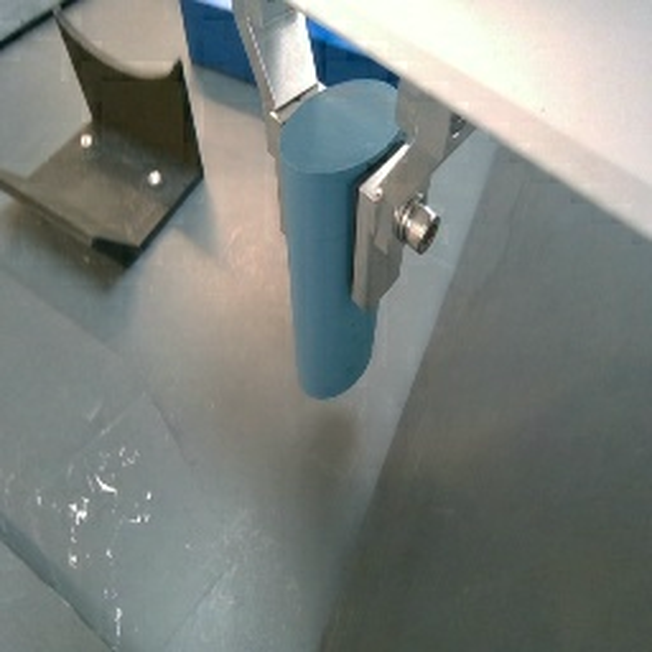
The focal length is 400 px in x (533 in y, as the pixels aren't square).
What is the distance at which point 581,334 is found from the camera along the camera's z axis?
0.171 m

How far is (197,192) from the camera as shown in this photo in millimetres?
321

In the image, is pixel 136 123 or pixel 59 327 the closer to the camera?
pixel 59 327

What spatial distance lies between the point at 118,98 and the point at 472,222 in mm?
289

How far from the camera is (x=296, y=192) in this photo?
0.412ft

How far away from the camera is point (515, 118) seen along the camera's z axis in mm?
65

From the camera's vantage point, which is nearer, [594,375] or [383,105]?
[383,105]

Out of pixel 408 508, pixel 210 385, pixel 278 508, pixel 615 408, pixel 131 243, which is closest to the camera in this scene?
pixel 615 408

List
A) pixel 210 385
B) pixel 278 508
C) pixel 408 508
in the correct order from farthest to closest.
pixel 210 385 > pixel 278 508 > pixel 408 508

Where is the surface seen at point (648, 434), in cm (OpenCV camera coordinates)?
(10.9, 2.7, 13.0)

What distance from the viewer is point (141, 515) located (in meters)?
0.210

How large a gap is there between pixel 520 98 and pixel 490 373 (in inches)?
5.94

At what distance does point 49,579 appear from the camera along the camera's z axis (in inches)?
7.71

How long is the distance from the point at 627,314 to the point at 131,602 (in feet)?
0.797

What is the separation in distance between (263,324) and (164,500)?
0.099 meters

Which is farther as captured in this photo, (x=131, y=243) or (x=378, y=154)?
(x=131, y=243)

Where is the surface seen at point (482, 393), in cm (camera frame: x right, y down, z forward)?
(8.0, 2.5, 19.3)

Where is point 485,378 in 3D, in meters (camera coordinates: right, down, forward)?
(0.083, 0.020, 0.198)

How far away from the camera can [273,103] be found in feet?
0.448

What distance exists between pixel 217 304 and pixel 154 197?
3.72 inches

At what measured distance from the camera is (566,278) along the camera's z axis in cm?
19.6

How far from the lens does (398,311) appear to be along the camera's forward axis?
10.64 inches

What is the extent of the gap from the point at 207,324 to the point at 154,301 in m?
0.042
